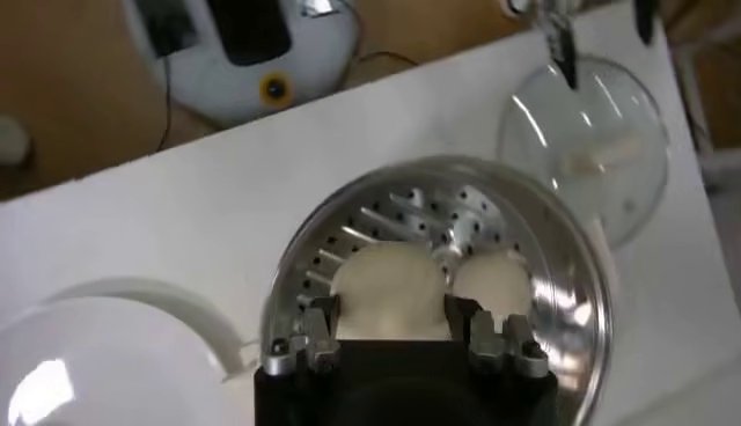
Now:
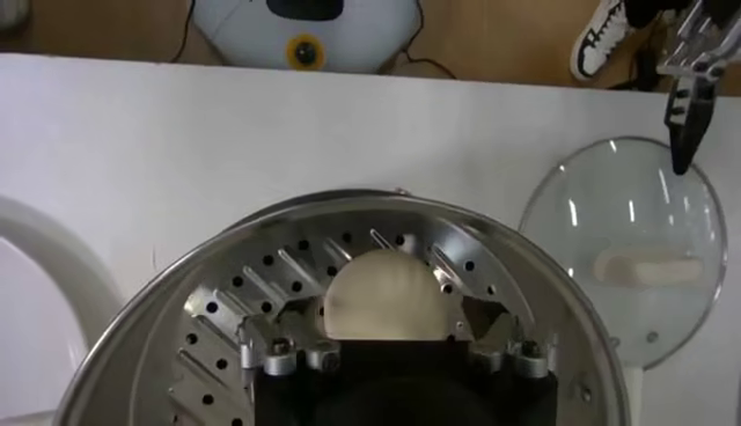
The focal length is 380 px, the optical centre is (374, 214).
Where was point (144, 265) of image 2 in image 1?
[236, 288]
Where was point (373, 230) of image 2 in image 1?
[391, 194]
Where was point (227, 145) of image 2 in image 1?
[262, 180]
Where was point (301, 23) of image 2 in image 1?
[264, 65]
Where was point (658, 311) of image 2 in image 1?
[629, 186]
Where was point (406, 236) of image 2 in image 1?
[414, 190]
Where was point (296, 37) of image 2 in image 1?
[264, 78]
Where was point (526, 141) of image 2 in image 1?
[478, 95]
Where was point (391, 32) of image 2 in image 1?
[340, 43]
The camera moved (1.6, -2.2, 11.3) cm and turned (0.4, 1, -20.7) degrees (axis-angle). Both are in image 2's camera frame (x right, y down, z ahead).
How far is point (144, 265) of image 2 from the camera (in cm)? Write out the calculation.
Match in image 1: (236, 288)
Lens distortion: small
Corrected for the turn = (236, 288) rotated by (-0.4, -1, 20.7) degrees = (211, 236)
Parallax in x = 211 - 144 = 67 px
Pixels from centre = 211 - 374 = -163 px
Depth = (focal length * move right - pixels from centre * move ahead) / parallax = (380 * 1.6 - (-163) * 11.3) / 67 = (608 - (-1841.9)) / 67 = 2449.9 / 67 = 36.6 cm
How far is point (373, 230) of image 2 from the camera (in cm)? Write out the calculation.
Match in image 1: (391, 194)
Lens distortion: small
Corrected for the turn = (391, 194) rotated by (-0.4, -1, 20.7) degrees = (390, 203)
Parallax in y = 203 - 230 = -27 px
Pixels from centre = 203 - 214 = -11 px
Depth = (focal length * move down - pixels from centre * move ahead) / parallax = (380 * (-2.2) - (-11) * 11.3) / (-27) = (-836 - (-124.3)) / (-27) = -711.7 / (-27) = 26.4 cm
